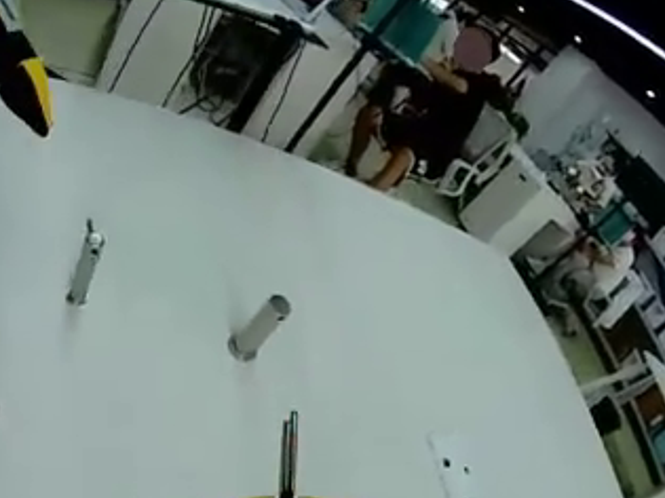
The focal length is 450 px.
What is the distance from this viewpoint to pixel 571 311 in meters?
3.748

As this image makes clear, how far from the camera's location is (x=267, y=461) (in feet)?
0.986

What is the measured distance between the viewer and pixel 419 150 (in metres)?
2.408

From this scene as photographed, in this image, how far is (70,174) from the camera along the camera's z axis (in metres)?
0.375

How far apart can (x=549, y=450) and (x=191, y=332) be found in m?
0.570

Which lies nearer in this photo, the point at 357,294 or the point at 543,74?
the point at 357,294

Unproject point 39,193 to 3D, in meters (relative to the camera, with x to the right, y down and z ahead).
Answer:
(-0.257, -0.058, 0.334)

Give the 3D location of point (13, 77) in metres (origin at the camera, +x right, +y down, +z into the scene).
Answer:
(-0.171, -0.104, 0.190)

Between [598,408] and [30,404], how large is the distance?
3.085m

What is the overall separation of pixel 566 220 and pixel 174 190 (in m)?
3.675

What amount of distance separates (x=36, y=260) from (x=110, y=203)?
0.349 ft

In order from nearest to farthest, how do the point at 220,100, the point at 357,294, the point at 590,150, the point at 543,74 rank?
the point at 357,294 < the point at 220,100 < the point at 590,150 < the point at 543,74

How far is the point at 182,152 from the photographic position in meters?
0.511

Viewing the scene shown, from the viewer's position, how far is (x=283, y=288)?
452 millimetres

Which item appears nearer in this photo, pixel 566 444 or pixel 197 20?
pixel 566 444

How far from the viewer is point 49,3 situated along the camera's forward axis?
7.730ft

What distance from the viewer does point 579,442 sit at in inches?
26.65

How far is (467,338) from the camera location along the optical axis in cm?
63.2

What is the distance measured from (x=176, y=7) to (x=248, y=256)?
169.0 cm

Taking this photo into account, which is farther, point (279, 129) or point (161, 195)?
point (279, 129)

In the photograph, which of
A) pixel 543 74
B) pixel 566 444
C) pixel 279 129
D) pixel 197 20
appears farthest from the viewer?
pixel 543 74

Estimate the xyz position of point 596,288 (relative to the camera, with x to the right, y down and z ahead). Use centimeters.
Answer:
(236.3, 26.7, 347.6)

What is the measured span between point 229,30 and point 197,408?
231.4cm
